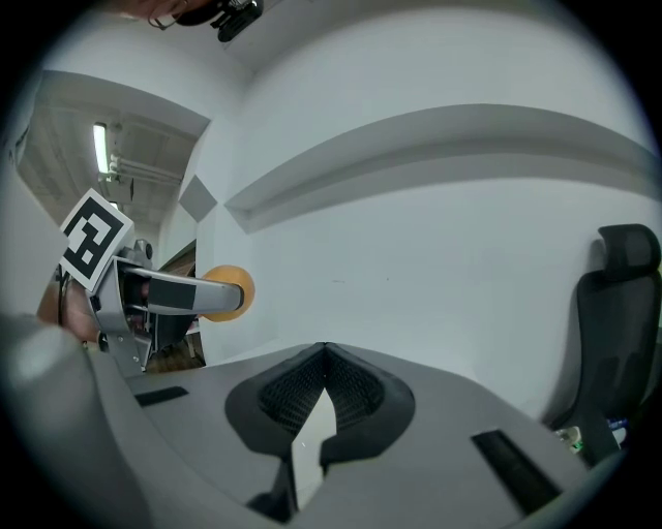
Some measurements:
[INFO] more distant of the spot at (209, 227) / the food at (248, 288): the spot at (209, 227)
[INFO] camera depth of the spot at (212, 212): 75.0 centimetres
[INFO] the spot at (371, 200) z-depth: 50.2 centimetres
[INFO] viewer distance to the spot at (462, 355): 34.2 centimetres
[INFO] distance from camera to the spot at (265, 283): 75.6 centimetres
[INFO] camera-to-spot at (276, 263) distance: 71.5 centimetres
